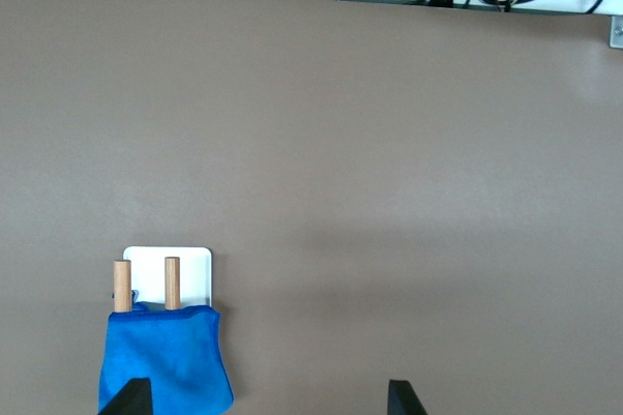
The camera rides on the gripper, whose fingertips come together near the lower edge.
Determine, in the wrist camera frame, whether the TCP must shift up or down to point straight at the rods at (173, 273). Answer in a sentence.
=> That's a move up.
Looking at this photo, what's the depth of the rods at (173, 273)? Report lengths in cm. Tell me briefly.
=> 41.5 centimeters from the camera.
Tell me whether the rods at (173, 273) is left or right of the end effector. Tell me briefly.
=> Confirmed: left.
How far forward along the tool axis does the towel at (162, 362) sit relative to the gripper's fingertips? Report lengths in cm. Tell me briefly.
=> Roughly 23.2 centimeters.
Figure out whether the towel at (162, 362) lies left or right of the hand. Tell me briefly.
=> Left, no doubt.
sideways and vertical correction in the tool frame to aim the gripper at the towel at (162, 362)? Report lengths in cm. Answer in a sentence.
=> It's 12.3 centimeters to the left and 6.9 centimeters down.
